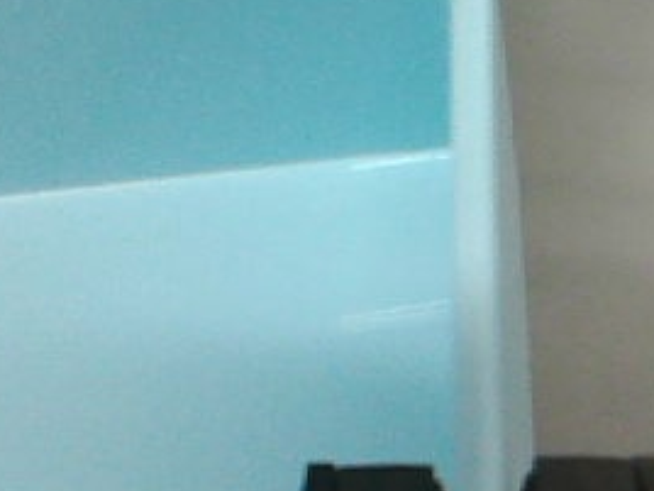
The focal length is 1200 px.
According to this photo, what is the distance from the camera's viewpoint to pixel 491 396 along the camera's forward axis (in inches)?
5.00

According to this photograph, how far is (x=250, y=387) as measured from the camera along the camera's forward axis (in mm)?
265

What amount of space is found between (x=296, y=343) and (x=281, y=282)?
0.015 meters

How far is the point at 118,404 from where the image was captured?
267 millimetres

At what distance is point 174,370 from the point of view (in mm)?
268

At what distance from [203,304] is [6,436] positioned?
4.9cm

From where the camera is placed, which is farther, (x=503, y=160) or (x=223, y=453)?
(x=223, y=453)

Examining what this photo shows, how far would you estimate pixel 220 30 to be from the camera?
263mm

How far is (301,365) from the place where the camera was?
0.266 m

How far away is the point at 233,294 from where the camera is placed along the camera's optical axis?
0.274 metres

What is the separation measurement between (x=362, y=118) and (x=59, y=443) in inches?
3.81

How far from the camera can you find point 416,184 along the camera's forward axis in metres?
0.285

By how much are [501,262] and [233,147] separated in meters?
0.159

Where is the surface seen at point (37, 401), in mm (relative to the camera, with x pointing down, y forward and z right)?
(33, 270, -61)

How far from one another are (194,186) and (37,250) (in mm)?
37

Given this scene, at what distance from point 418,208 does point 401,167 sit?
0.040 ft

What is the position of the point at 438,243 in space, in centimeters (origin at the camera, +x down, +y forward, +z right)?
(-0.1, 27.7, 2.5)

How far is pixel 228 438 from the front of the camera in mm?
261

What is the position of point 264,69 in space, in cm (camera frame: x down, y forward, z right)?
(-3.9, 27.0, -1.4)
